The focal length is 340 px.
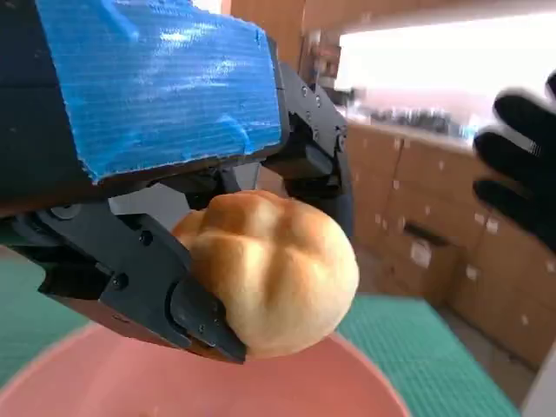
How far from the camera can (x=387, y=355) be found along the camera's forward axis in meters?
0.358

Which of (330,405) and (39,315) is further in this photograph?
(39,315)

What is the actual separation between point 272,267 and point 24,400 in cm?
13.7

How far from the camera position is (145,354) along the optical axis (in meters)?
0.224

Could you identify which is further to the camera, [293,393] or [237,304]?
[293,393]

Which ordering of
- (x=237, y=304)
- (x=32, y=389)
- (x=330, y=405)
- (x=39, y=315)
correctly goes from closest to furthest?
1. (x=237, y=304)
2. (x=32, y=389)
3. (x=330, y=405)
4. (x=39, y=315)

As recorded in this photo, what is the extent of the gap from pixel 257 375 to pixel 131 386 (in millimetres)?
88

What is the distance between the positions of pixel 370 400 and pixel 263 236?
0.164 metres

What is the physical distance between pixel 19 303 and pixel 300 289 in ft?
1.191

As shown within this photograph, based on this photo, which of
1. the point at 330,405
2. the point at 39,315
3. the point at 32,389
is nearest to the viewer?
the point at 32,389

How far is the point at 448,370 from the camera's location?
351 millimetres

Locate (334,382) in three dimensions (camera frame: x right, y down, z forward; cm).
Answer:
(4.0, 12.0, 23.6)

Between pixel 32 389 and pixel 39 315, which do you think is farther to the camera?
pixel 39 315

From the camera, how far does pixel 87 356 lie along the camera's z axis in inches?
7.43

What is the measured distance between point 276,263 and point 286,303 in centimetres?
1.3

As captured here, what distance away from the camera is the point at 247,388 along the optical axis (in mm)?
253

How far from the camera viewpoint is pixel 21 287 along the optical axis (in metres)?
0.366

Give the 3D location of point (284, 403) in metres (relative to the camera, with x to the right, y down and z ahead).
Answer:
(0.006, 0.141, 0.248)

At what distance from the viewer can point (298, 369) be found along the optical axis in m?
0.250

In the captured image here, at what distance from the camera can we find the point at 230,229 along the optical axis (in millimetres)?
113

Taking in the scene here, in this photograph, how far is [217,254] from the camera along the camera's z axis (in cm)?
10.5

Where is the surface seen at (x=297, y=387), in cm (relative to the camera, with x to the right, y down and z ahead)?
(1.5, 12.9, 24.8)

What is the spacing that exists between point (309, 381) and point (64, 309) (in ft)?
0.851
